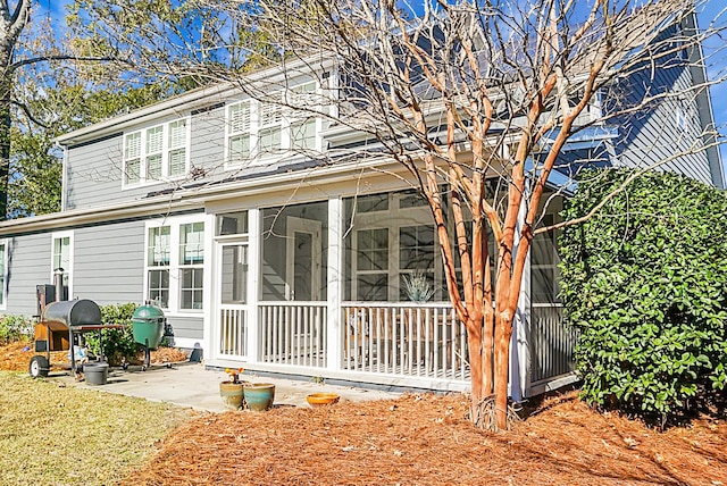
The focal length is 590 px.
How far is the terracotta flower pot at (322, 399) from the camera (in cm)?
669.1
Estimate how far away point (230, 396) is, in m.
6.55
